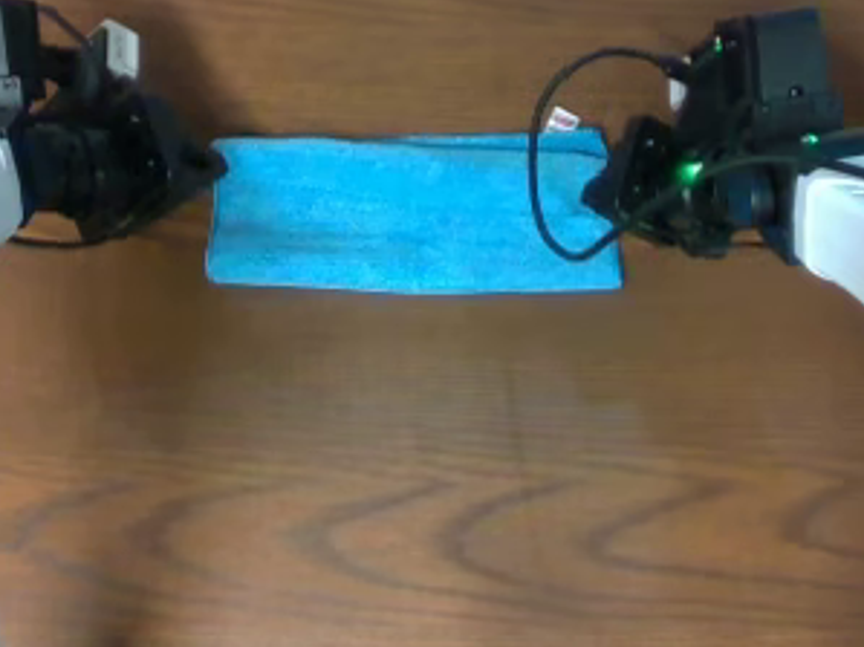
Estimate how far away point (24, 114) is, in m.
0.73
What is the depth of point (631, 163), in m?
0.83
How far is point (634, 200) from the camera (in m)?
0.83
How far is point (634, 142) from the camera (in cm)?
83.4
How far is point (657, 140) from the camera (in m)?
0.84
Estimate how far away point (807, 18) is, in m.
0.74
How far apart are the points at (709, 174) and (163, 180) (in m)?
0.34
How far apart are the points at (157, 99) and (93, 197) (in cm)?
7.6
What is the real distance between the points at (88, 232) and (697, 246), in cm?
40.7
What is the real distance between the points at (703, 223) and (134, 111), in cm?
36.9
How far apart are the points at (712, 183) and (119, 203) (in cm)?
37.7
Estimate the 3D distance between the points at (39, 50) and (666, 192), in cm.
39.5
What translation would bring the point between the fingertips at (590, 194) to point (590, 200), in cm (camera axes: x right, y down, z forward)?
-0.2, 0.5, -1.4
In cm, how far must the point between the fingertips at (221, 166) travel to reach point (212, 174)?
2.2
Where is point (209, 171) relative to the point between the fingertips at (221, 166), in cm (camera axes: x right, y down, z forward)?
-0.5, 0.7, -2.2
